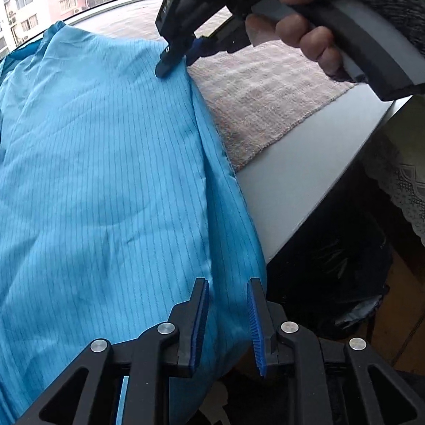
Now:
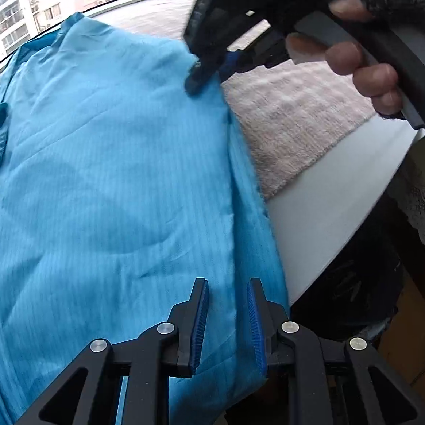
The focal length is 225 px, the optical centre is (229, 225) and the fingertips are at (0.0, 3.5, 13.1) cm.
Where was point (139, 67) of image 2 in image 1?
[118, 66]
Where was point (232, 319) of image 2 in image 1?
[207, 270]
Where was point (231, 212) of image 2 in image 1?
[203, 176]
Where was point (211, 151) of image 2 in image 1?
[182, 127]
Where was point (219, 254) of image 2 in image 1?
[195, 213]
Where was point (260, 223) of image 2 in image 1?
[228, 185]
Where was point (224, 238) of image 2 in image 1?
[198, 198]
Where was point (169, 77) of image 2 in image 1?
[143, 70]
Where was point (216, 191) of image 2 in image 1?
[189, 161]
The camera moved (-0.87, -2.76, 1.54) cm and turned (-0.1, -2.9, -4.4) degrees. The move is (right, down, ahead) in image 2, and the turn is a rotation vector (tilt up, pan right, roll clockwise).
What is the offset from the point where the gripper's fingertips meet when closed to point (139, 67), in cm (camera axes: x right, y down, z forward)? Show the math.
In image 1: (118, 66)
Lens distortion: too large to triangulate
Depth: about 20.1 cm
Right of the camera: about -10.6 cm
Down from the camera: about -18.5 cm
Offset = (right, down, depth) - fingertips = (-10.6, -18.5, 20.1) - (0.0, 3.5, 13.1) = (-10.6, -22.0, 7.0) cm
If I closed now, would that point be between the fingertips? no
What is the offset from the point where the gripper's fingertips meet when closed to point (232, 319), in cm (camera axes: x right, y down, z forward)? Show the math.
In image 1: (207, 270)
Lens distortion: too large to triangulate
Depth: about 12.4 cm
Right of the camera: about 0.1 cm
Down from the camera: about 5.5 cm
Offset = (right, down, depth) - fingertips = (0.1, 5.5, 12.4) - (0.0, 3.5, 13.1) = (0.1, 2.0, -0.7) cm
If I closed now, would that point be between the fingertips? no
